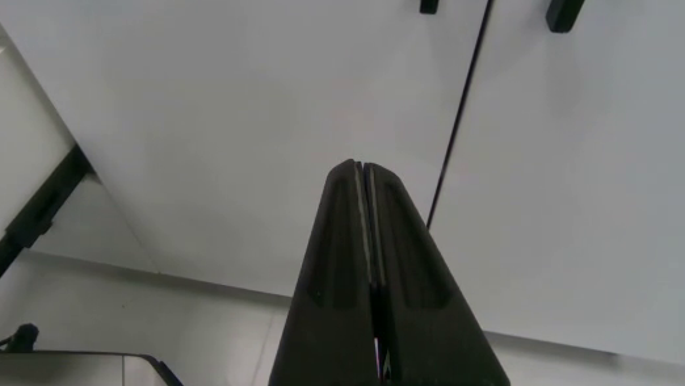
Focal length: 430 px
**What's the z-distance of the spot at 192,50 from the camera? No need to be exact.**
14 inches

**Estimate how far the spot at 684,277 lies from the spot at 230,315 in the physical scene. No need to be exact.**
26 inches

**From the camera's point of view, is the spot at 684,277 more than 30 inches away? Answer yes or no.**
no

